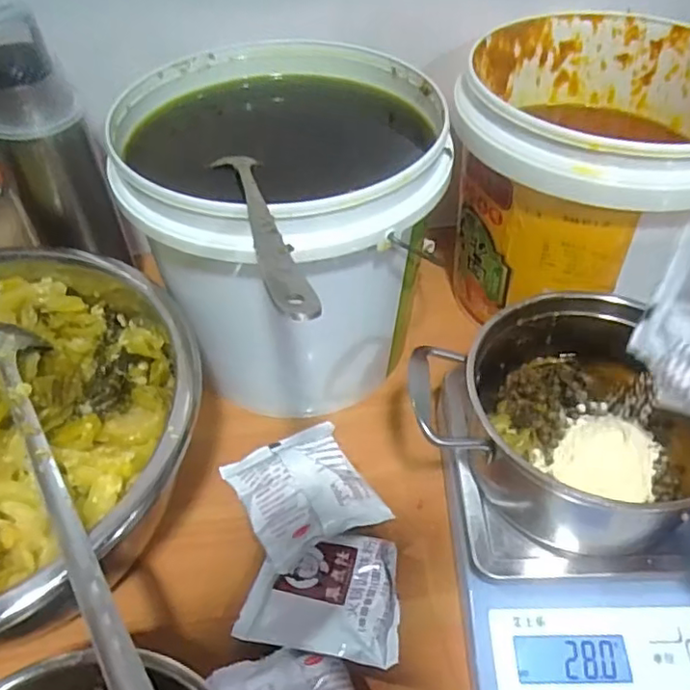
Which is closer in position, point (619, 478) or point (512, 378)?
point (619, 478)

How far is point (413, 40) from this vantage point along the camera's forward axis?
0.507 m

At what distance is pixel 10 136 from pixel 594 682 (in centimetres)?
48.1

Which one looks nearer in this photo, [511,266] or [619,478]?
[619,478]

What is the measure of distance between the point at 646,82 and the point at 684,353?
31.7cm

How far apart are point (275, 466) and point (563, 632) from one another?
7.90 inches

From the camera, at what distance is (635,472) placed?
337mm

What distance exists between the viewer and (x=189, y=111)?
453mm

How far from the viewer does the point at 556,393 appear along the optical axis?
1.209ft

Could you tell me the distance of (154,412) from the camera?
36.5 centimetres

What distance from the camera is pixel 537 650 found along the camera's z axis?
13.38 inches

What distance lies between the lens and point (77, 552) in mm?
280

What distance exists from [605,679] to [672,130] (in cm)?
41.9

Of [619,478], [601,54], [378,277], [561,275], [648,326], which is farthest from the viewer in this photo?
[601,54]

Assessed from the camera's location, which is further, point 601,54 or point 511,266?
point 601,54

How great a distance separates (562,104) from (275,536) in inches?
16.90

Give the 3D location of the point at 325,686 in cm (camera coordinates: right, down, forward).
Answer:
(-1.0, 18.0, 32.5)

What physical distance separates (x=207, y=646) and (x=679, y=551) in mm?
284

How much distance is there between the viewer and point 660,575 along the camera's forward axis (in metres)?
0.358

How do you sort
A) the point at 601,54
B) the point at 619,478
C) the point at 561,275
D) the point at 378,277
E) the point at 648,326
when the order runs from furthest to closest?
the point at 601,54
the point at 561,275
the point at 378,277
the point at 619,478
the point at 648,326

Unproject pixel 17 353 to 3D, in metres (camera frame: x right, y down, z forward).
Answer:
(-0.185, 0.005, 0.348)

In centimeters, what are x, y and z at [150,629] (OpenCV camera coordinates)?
(-11.6, 17.0, 36.7)

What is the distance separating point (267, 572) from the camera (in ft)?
1.227
